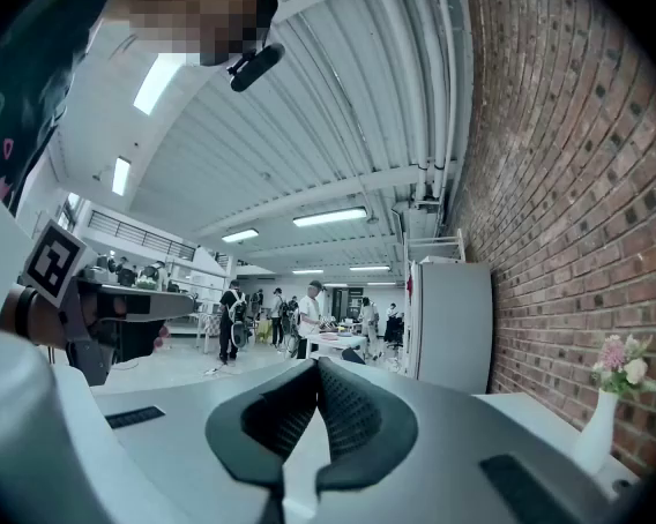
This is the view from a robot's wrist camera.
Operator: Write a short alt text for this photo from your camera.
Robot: A fisheye view past dark gripper fingers into a bright workshop with several people and a brick wall on the right.
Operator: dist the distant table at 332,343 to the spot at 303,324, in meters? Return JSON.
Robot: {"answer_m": 0.62}
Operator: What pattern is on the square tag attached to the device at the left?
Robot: a black and white fiducial marker pattern
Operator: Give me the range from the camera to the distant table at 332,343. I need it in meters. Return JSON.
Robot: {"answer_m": 1.97}
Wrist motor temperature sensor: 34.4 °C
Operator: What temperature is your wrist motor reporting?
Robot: 34.4 °C
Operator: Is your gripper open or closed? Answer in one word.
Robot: Open
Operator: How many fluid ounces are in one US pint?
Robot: 16 fluid ounces
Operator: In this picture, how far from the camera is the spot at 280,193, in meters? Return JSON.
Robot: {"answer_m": 2.90}
